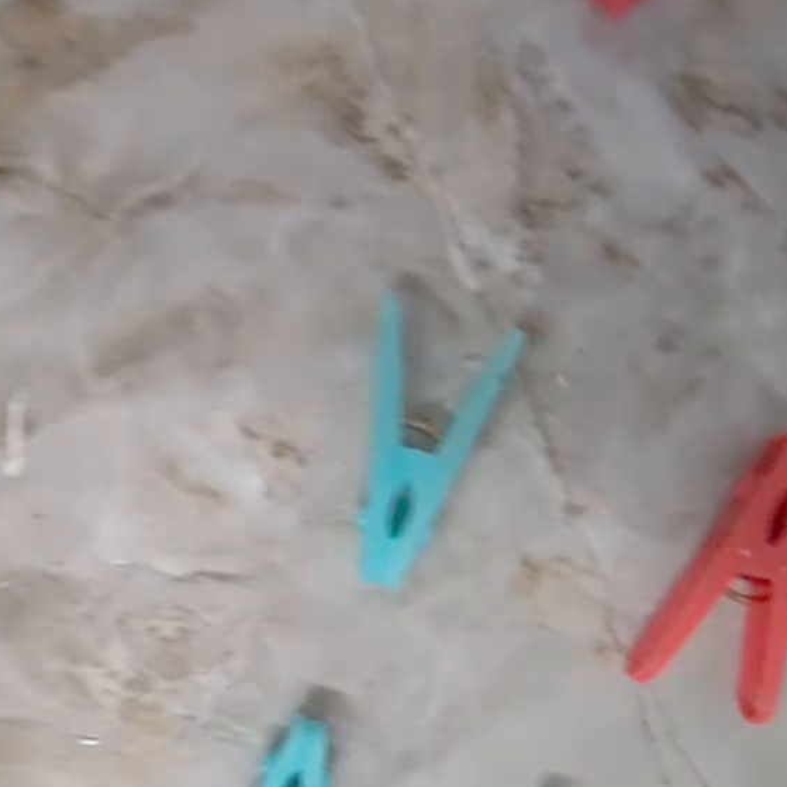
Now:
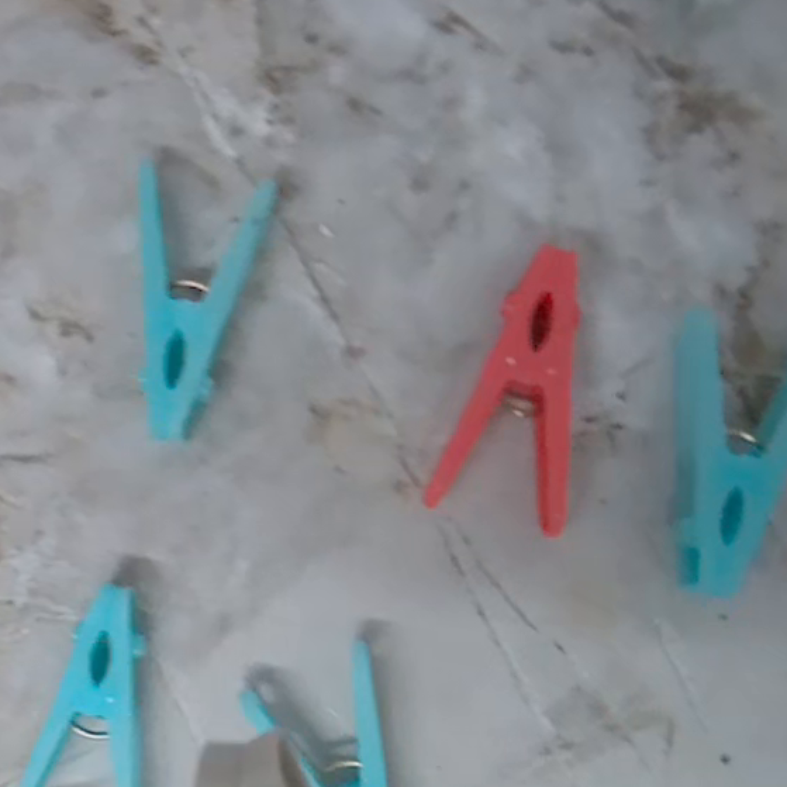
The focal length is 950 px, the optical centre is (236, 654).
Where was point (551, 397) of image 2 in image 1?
[779, 593]
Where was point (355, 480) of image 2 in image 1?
[558, 638]
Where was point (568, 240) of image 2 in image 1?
out of view
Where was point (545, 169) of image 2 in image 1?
out of view
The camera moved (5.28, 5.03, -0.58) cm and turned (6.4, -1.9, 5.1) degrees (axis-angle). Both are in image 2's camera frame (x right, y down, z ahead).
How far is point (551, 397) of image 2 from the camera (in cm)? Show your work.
Match in image 1: (779, 593)
Lens distortion: small, but non-square pixels can throw off triangulation
Depth ≈ 20.0 cm
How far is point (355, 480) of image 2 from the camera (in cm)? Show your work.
Match in image 1: (558, 638)
Lens distortion: small, but non-square pixels can throw off triangulation
Depth ≈ 21.6 cm
